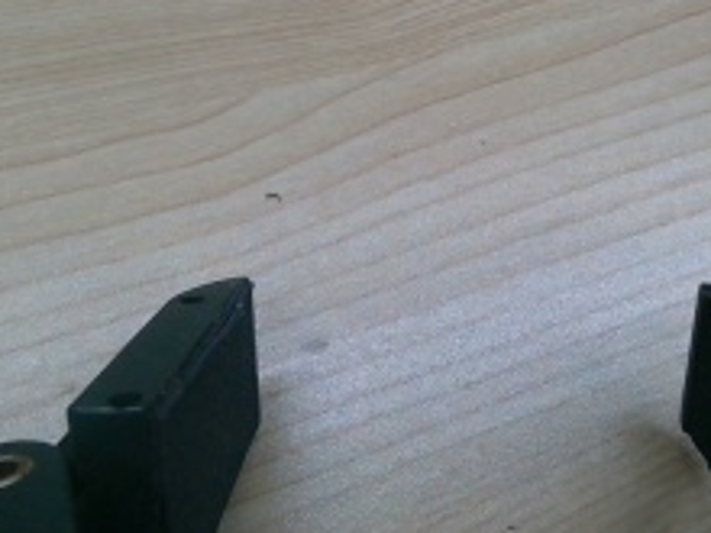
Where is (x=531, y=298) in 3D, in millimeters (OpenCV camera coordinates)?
(31, 6, 121)

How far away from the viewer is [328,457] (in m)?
0.11

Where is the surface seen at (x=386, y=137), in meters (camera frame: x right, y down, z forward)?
(0.006, -0.025, 0.140)

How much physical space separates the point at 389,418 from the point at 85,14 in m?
0.11

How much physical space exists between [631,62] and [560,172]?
0.04 meters

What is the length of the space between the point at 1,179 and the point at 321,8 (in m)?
0.07

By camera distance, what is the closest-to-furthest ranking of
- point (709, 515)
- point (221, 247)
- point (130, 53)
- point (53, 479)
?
point (53, 479) → point (709, 515) → point (221, 247) → point (130, 53)

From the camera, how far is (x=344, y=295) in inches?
4.79

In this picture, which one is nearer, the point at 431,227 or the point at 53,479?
the point at 53,479

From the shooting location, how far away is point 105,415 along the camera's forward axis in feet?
0.21

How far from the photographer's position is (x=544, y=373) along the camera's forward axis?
0.11 metres

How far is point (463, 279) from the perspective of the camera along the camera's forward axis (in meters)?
0.12

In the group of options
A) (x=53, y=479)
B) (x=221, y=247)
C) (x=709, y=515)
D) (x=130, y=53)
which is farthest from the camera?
(x=130, y=53)

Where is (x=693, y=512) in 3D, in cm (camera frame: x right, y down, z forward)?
(5.1, 3.7, 10.2)

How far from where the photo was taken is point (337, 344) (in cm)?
11.7

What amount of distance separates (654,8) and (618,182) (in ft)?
0.17

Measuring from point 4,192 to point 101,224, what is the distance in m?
0.02

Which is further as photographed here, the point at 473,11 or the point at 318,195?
the point at 473,11

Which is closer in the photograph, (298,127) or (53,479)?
(53,479)

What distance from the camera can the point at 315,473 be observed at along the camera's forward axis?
0.349ft

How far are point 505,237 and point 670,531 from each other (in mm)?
56

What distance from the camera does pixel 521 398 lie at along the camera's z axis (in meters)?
0.11

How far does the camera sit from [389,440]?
0.11 m
